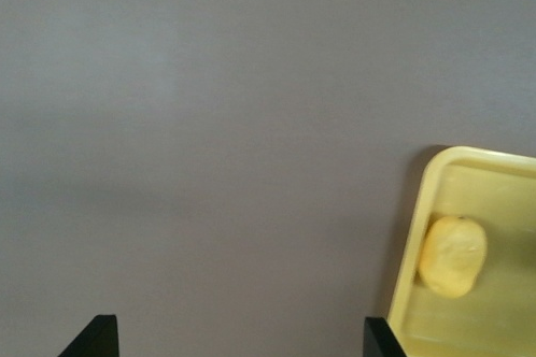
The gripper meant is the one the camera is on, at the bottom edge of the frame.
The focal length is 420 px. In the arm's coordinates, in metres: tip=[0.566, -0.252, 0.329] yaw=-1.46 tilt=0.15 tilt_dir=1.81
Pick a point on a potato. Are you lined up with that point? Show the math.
Potato: pixel (454, 246)
Going straight down, the gripper lands at: (300, 209)
Offset right in the picture ≈ 0.162 m
Offset up in the picture ≈ -0.033 m
Picture right, in the arm's axes = (cos(yaw), sin(yaw)) = (cos(-1.46), sin(-1.46)) = (0.111, -0.994)
Picture up, in the arm's axes = (-sin(yaw), cos(yaw)) = (0.994, 0.111)
Move = offset right × picture right + offset up × picture up = 0.162 × (0.111, -0.994) + (-0.033) × (0.994, 0.111) = (-0.015, -0.165) m
New position = tip + move = (0.566, -0.252) + (-0.015, -0.165) = (0.551, -0.417) m
Distance to move = √((-0.015)² + (-0.165)²) = 0.166 m
Lined up (within 0.02 m)? 0.166 ≥ 0.02, so no
